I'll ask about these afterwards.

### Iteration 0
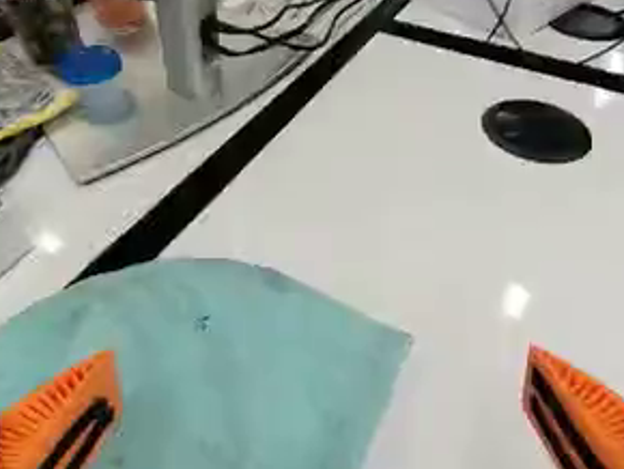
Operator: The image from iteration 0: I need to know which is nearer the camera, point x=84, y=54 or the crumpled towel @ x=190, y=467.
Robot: the crumpled towel @ x=190, y=467
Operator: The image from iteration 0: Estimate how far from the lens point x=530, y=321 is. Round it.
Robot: 12 inches

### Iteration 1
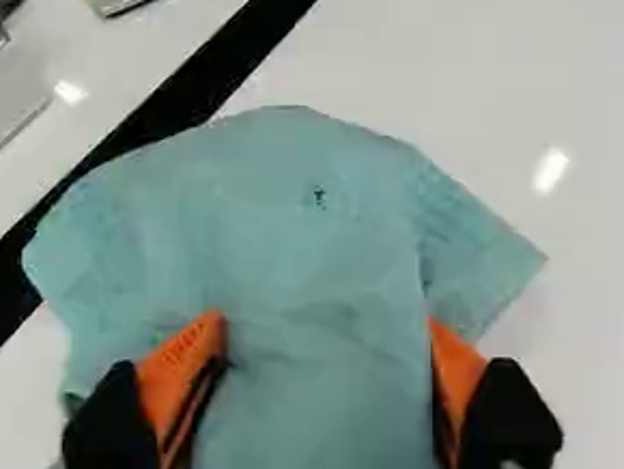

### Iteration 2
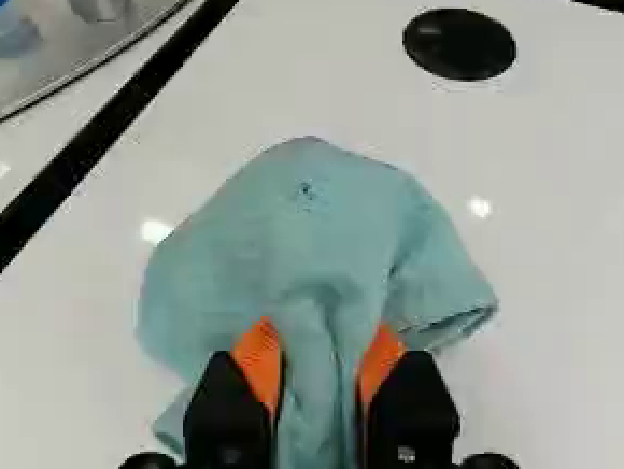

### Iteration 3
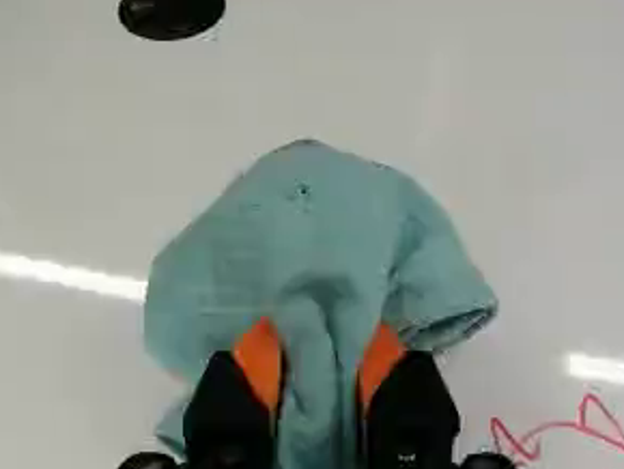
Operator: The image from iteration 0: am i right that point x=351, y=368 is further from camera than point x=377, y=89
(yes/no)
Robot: no
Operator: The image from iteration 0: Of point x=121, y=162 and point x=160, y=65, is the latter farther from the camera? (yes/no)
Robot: yes
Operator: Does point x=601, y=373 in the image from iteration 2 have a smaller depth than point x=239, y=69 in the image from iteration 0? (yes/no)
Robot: yes
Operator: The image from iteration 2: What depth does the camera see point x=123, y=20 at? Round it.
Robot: 18 inches
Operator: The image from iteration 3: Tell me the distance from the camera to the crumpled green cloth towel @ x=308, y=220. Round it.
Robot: 6 inches
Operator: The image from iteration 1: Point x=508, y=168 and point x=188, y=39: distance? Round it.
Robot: 9 inches
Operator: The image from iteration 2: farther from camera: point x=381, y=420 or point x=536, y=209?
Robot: point x=536, y=209
